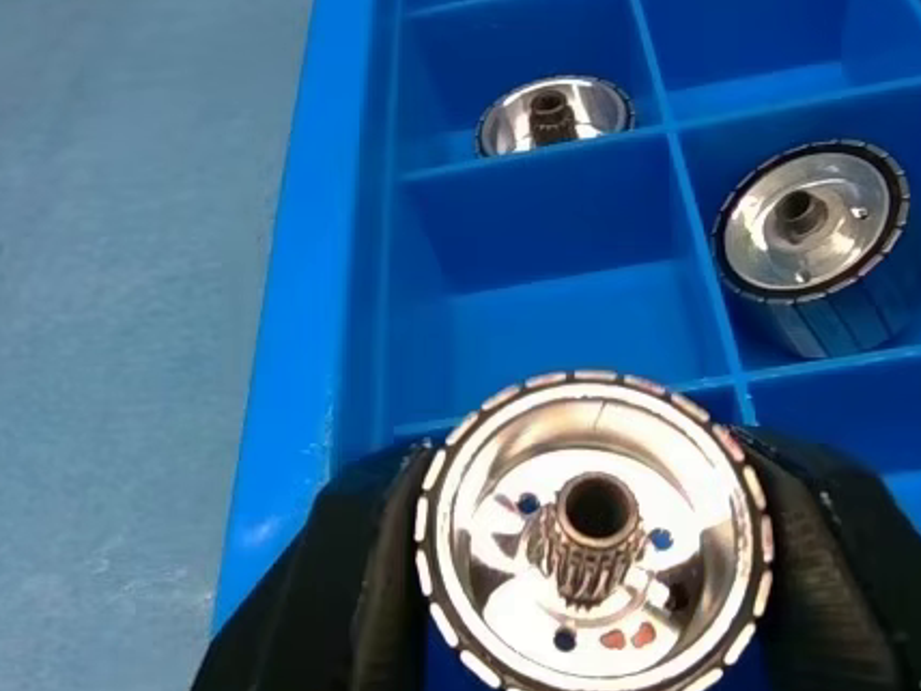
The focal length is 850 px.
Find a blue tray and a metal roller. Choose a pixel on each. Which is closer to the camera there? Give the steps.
Blue tray: pixel (442, 274), depth ~ 17.3 cm
Metal roller: pixel (594, 543), depth ~ 8.7 cm
Comparison: 8.7 < 17.3
Closer to the camera: metal roller
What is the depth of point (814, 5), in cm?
18.8
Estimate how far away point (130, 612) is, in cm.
15.7
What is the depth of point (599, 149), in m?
0.15
